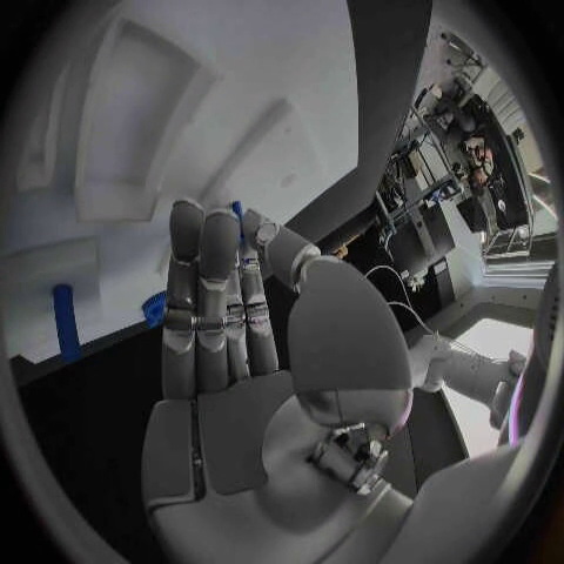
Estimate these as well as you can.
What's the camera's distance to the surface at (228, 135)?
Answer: 7.2 cm
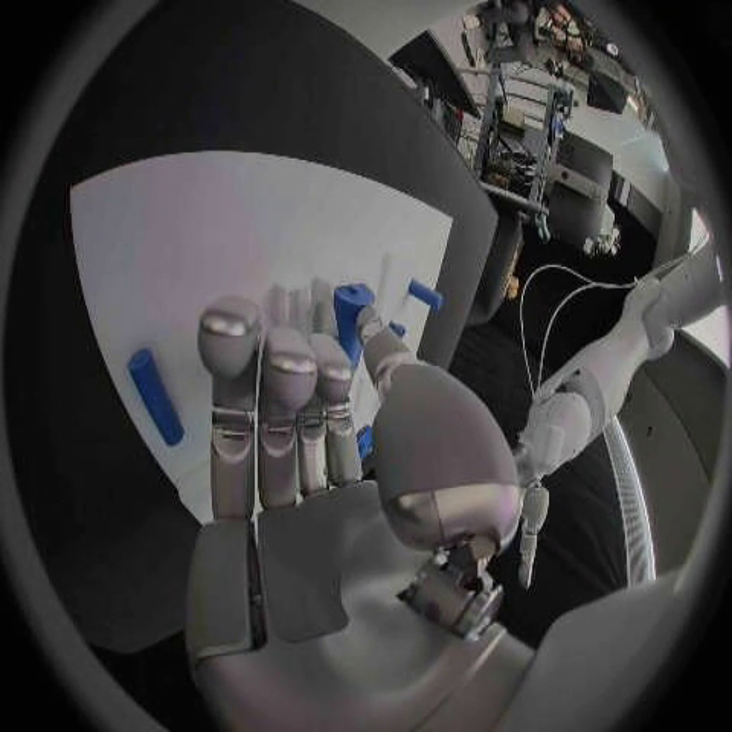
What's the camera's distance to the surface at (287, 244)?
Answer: 11.9 cm
